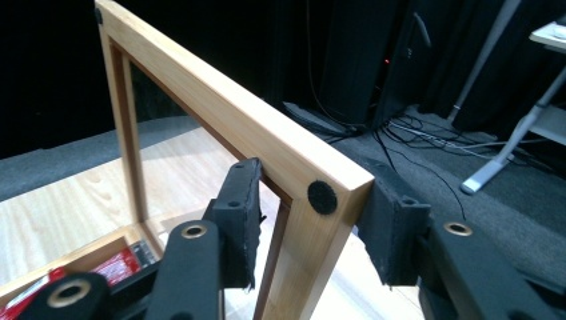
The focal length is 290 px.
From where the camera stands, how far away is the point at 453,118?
1900mm

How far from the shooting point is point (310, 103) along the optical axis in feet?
5.57

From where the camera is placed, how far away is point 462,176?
59.05 inches

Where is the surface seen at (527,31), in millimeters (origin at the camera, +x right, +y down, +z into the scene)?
(1227, -643, 1441)

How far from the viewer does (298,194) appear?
0.09 metres

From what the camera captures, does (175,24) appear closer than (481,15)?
Yes

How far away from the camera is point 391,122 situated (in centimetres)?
184.7

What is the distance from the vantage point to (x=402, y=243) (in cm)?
7.3

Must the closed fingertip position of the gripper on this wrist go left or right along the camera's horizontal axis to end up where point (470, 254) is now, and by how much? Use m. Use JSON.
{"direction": "right", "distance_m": 0.030}

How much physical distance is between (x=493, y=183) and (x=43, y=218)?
5.824 ft

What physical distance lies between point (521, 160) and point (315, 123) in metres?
1.18

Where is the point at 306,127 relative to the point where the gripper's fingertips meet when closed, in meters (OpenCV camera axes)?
(0.132, -0.198, 1.600)

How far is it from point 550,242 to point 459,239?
1.63 m

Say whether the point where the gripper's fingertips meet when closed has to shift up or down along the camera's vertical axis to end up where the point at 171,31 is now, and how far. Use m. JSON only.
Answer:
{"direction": "up", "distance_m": 0.559}

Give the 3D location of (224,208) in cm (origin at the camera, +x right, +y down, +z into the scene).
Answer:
(-1.4, 1.2, 7.0)

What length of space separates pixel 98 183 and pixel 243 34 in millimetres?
1153

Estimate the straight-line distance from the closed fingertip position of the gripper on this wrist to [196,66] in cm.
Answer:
7.3

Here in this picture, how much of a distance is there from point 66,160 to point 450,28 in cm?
210.4

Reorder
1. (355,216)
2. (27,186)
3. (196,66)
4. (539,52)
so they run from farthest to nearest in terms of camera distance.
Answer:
(539,52) → (27,186) → (196,66) → (355,216)

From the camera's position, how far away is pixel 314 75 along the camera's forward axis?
1.56 meters

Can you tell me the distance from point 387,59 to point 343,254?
4.106 ft

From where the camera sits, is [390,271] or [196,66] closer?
[390,271]

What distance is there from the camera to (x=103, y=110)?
1.34m

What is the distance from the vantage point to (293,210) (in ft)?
0.31

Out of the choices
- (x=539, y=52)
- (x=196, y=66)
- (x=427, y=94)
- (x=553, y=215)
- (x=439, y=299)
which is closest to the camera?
(x=439, y=299)

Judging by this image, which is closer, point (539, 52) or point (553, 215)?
point (553, 215)

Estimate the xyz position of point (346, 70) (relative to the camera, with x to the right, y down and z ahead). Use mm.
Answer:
(325, -458, 1476)
